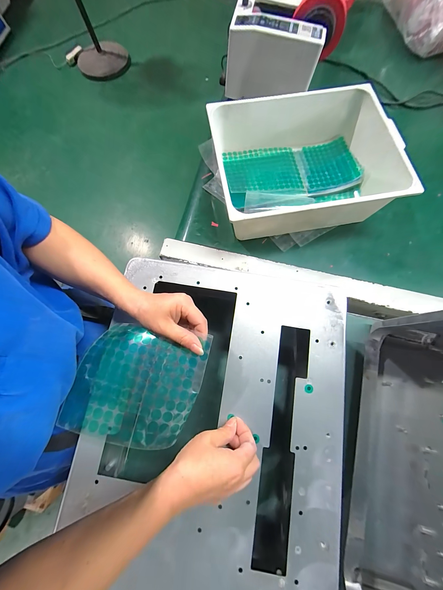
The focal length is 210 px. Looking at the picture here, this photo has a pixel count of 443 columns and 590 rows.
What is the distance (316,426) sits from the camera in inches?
11.40

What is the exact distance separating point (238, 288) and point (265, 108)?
16.10 inches

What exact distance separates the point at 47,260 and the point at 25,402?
174 mm

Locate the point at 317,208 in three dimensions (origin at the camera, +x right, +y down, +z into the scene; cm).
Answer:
(17.0, -15.4, 38.0)

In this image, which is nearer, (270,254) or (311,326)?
(311,326)

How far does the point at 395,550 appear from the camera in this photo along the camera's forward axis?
372 millimetres

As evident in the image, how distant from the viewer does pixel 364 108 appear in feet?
1.54

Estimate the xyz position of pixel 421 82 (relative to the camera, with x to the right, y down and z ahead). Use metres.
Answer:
(0.648, -0.690, 0.697)

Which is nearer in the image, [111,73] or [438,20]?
[438,20]

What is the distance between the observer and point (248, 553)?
10.14 inches

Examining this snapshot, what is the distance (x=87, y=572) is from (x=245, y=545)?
17.6 centimetres

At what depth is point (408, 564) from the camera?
36.2 centimetres

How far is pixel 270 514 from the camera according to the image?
37.4cm

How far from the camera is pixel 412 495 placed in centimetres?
37.5

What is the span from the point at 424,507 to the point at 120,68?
272.3 centimetres

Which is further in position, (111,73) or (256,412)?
(111,73)

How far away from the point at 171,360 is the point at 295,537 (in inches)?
10.41

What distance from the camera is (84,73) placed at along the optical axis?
5.525ft

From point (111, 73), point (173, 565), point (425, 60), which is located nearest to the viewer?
point (173, 565)

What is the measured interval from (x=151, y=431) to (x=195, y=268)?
0.730ft

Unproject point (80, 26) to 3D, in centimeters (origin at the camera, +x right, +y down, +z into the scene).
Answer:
(-112.6, -213.8, 170.7)

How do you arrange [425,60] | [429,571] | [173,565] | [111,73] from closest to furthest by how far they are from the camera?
[173,565] < [429,571] < [425,60] < [111,73]

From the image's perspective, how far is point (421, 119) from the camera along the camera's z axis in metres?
0.63
